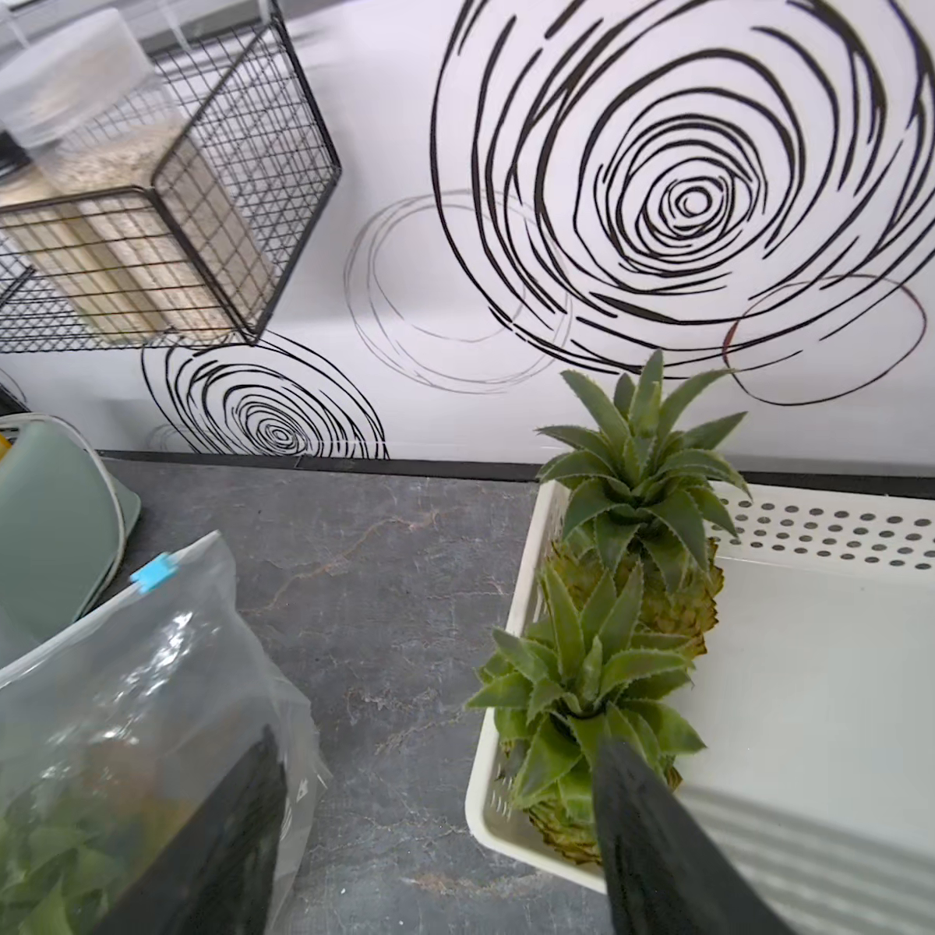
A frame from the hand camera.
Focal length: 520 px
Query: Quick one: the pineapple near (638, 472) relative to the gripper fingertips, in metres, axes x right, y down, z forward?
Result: (0.099, -0.047, 0.166)
